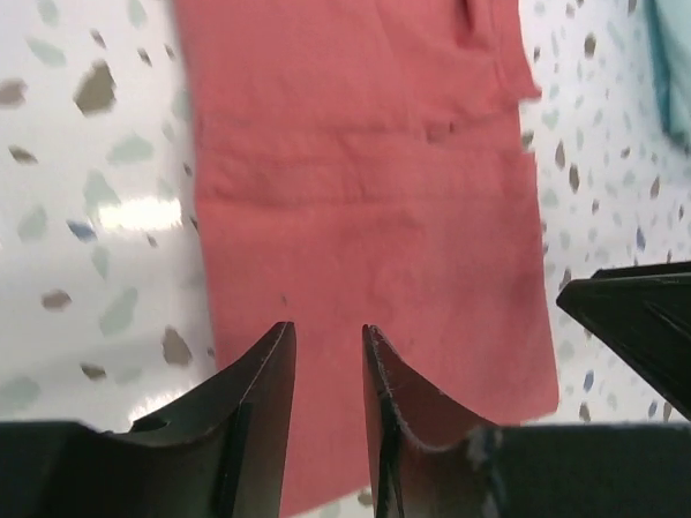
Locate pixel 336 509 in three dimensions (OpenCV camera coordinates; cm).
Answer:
(-0.5, 14.4, 25.7)

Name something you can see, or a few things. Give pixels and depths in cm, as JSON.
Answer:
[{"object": "shirt", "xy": [368, 186], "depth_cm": 25.8}]

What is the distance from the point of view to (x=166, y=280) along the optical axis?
21.5 centimetres

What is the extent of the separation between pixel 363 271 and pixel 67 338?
14.5 cm

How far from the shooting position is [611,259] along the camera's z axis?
1.233 feet

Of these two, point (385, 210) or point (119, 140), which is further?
point (385, 210)

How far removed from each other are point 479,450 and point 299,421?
209mm

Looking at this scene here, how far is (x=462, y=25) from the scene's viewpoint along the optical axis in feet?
0.97

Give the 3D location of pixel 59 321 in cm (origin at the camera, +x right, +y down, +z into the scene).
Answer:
(-12.4, 2.7, 19.5)

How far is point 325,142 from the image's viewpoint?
0.25 metres

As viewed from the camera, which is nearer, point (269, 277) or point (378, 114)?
point (269, 277)

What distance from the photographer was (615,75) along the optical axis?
0.38 metres

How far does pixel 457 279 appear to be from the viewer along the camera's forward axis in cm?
28.4

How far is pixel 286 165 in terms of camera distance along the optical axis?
9.38 inches

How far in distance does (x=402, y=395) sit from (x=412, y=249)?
186 millimetres

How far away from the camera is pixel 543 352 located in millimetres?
315

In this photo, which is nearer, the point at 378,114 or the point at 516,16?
the point at 378,114
